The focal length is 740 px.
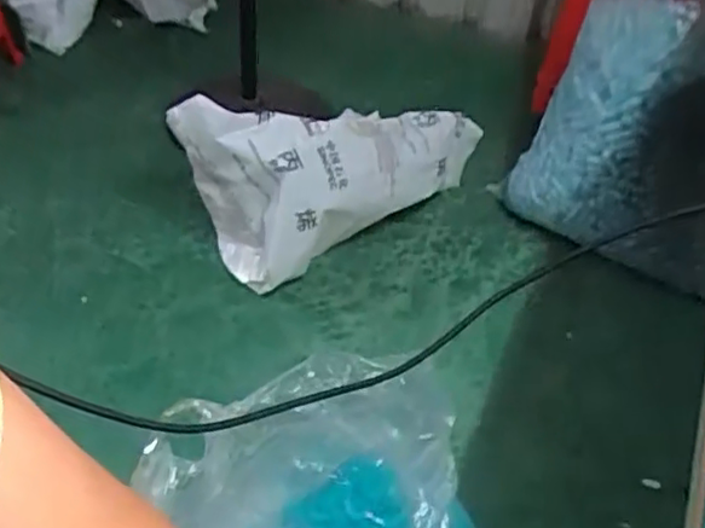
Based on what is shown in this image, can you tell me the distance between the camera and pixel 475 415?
134.1 cm

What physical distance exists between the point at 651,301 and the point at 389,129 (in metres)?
0.687

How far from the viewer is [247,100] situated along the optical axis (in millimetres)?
2365

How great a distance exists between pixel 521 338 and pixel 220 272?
66.6cm

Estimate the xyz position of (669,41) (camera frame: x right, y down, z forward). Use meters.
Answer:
(0.532, -0.373, 1.274)

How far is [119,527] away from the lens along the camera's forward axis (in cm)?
28.9

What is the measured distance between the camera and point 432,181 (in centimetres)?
184.7

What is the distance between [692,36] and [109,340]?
1248 mm

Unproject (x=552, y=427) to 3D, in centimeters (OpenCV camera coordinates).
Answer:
(36.6, 30.0, 136.6)

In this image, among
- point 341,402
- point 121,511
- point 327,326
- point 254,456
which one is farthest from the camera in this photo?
point 327,326

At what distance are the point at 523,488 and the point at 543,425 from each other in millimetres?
161

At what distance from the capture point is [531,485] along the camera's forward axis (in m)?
1.259

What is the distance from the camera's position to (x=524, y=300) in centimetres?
154.7

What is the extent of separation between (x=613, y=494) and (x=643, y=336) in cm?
37.9

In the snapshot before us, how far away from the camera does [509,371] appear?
56.80 inches

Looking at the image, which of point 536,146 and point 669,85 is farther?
point 536,146

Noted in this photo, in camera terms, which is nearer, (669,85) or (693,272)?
(669,85)

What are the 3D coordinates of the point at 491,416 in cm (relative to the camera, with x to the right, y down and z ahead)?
(25.5, 28.0, 136.4)

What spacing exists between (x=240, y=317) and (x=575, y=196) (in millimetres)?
753

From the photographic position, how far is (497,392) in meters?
1.404

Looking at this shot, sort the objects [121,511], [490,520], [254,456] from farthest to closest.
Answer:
[490,520]
[254,456]
[121,511]

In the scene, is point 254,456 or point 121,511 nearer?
point 121,511

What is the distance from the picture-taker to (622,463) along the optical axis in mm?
1300
